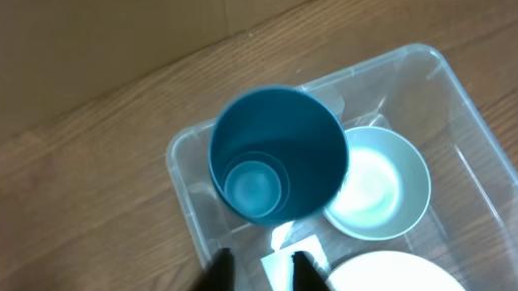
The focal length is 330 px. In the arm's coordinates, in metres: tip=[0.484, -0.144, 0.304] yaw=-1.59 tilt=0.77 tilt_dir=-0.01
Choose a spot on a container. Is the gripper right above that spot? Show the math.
Container: pixel (484, 235)
Where the gripper would land: (264, 254)
Gap right in the picture ≈ 0.231 m
Gap up in the picture ≈ 0.021 m
Picture right, in the arm's axes = (cos(yaw), sin(yaw)) = (cos(-1.59), sin(-1.59)) = (-0.019, -1.000)
Picture up, in the arm's axes = (-sin(yaw), cos(yaw)) = (1.000, -0.019)
Move = gap right · picture right + gap up · picture up = 0.231 · (-0.019, -1.000) + 0.021 · (1.000, -0.019) = (0.017, -0.231) m
Goal = tip + move = (0.484, -0.144) + (0.017, -0.231) = (0.501, -0.375) m
Distance to move = √(0.017² + (-0.231)²) = 0.232 m
Lined up (within 0.02 m)? 0.232 ≥ 0.02, so no
